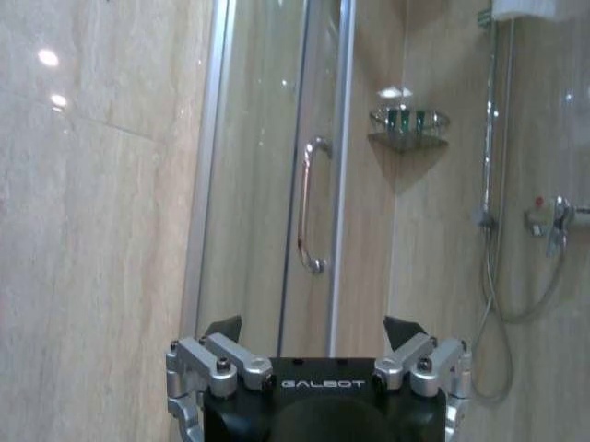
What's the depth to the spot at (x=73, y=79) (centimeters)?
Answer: 62.1 cm
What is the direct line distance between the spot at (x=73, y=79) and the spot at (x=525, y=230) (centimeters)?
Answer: 121.8 cm
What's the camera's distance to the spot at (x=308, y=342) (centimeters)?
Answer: 100.6 cm
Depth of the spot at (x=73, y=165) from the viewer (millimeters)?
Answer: 622 mm
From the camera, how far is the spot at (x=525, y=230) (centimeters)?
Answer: 90.1 cm
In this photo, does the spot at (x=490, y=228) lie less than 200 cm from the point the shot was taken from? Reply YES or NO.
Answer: YES
